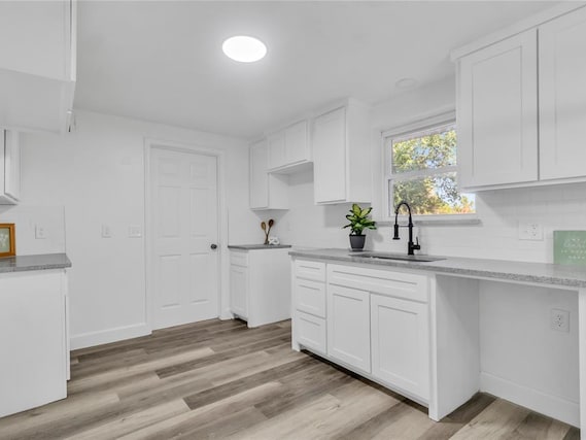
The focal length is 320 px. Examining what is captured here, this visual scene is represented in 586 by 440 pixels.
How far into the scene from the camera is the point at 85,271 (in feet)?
10.1

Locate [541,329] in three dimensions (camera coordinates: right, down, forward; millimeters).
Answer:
(1536, 677, 2078)

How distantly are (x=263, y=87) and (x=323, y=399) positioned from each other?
239 cm

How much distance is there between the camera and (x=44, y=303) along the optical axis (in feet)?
6.62

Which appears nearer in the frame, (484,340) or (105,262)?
(484,340)

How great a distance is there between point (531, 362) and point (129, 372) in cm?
285

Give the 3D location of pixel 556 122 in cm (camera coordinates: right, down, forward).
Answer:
(141, -53, 180)

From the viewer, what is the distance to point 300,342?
2.93 meters

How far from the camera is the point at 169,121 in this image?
3.47 m

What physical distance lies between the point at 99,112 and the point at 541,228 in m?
3.80

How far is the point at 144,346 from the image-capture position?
306 centimetres

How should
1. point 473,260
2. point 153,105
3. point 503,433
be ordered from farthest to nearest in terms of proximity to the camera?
point 153,105, point 473,260, point 503,433

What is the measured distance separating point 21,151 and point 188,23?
2097 mm

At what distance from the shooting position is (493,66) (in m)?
2.03

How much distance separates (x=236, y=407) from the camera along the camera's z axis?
205 cm

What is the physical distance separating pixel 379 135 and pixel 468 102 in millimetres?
1026

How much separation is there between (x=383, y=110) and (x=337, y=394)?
2405 mm

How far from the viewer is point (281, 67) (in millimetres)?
2369

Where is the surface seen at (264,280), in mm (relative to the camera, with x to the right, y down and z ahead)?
(-339, 704, 3755)

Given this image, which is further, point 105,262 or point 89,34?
point 105,262

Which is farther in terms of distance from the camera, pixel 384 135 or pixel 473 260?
pixel 384 135

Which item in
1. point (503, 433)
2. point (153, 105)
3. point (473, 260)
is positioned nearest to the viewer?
point (503, 433)

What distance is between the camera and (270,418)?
1.93m
